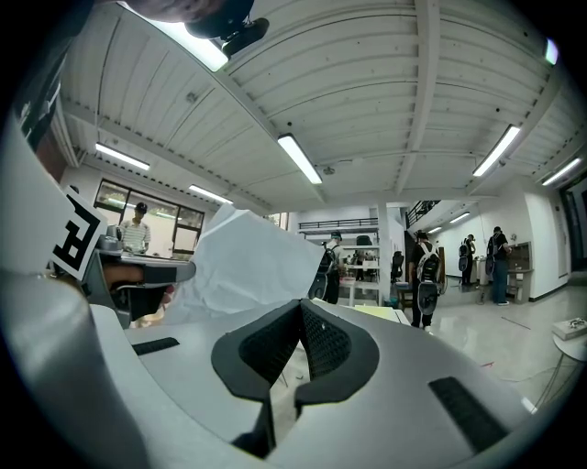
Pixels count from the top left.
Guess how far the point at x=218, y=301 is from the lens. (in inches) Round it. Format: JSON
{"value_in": 7}
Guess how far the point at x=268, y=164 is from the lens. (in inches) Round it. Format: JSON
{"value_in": 99}
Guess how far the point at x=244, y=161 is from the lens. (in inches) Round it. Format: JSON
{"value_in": 95}
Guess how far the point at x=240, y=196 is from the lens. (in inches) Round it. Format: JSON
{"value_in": 141}
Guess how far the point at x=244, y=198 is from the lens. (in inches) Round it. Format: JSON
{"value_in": 146}
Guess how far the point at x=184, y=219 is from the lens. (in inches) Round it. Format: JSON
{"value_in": 155}
